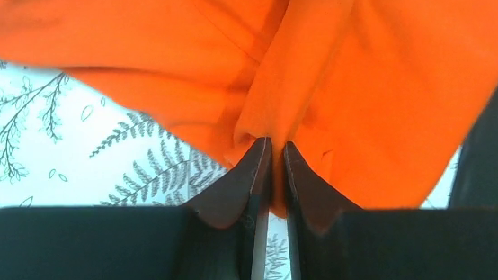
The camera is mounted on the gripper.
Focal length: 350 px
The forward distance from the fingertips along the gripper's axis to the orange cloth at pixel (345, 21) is 3in.
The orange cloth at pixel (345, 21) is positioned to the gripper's right.
